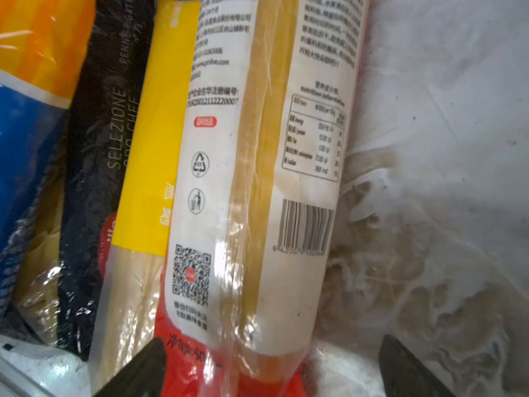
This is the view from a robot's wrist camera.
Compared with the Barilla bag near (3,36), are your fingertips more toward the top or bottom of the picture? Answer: bottom
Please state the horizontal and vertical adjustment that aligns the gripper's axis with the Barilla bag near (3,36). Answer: left by 101 millimeters; up by 99 millimeters
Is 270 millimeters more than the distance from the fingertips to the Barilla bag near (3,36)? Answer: yes
